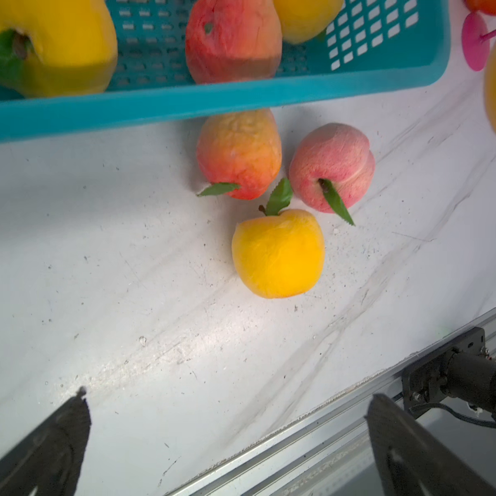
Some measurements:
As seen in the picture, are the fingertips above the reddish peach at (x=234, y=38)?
No.
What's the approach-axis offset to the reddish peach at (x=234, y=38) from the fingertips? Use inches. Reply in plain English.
Projected onto the approach axis, the distance from the fingertips to the reddish peach at (x=234, y=38) comes to 6.2 in.
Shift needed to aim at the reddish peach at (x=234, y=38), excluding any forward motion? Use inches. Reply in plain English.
Centering the claw on the reddish peach at (x=234, y=38) means moving it 0.4 in to the right and 4.7 in up.
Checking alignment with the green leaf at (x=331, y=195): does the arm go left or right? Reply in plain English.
The lateral correction needed for the green leaf at (x=331, y=195) is to the right.
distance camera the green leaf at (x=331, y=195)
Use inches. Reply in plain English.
The camera is separated from the green leaf at (x=331, y=195) by 9.3 in.
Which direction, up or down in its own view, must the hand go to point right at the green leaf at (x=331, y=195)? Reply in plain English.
In the camera picture, the jaws need to travel toward the green leaf at (x=331, y=195) by going up.
